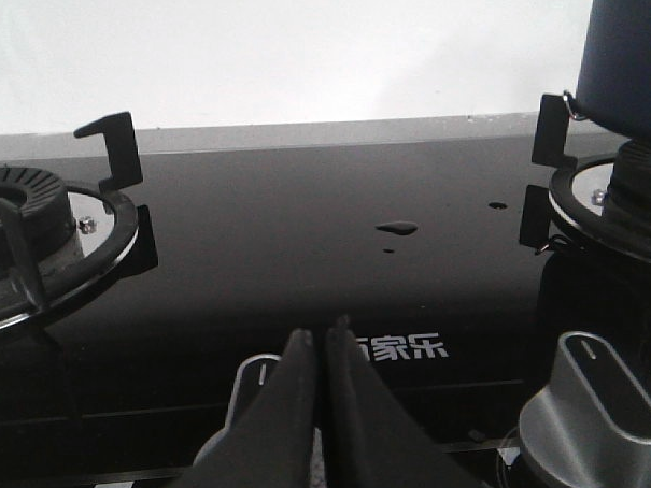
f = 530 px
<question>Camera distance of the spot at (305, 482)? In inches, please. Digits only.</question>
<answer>2.5</answer>
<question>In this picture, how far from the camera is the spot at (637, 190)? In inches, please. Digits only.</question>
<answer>12.1</answer>
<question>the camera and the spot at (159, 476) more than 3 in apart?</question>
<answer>Yes</answer>
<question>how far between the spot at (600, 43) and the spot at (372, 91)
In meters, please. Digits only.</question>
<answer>0.280</answer>
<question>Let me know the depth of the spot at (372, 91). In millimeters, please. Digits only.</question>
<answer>541</answer>
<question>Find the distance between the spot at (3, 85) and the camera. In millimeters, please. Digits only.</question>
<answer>503</answer>
